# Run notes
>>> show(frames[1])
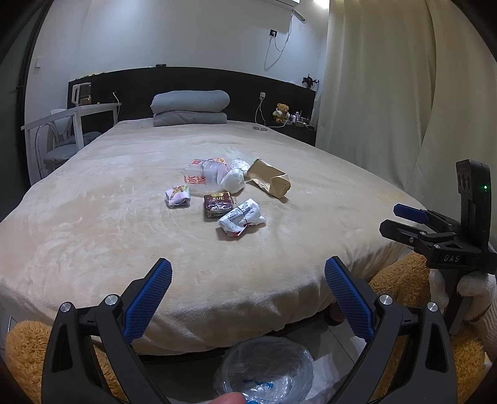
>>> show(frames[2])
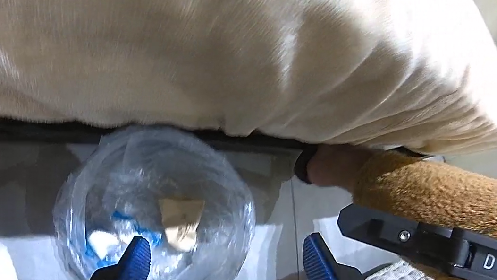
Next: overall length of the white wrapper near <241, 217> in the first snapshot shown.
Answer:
2.8 inches, roughly.
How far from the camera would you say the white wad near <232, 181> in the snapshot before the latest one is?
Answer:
15.0 inches or so.
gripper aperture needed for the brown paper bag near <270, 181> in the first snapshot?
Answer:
Looks like 2.2 inches.
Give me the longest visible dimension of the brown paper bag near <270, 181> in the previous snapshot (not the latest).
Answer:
That's around 4.0 inches.
